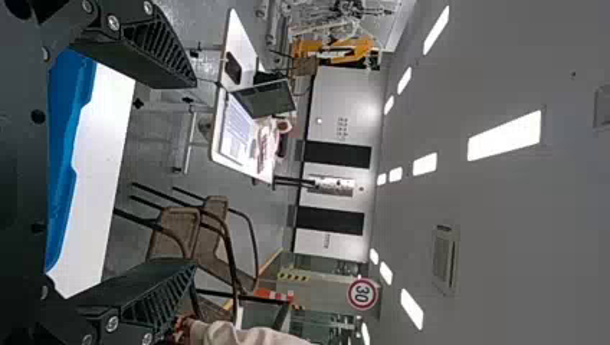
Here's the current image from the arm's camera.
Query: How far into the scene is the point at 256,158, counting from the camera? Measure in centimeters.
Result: around 175.8 cm
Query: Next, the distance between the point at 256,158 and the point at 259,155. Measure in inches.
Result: around 1.5 in
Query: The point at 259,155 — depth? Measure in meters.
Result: around 1.790 m
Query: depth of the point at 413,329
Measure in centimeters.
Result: around 493.0 cm
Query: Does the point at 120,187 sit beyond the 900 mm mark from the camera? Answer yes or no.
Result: yes
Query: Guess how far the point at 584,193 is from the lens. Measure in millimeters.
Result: around 2005 mm
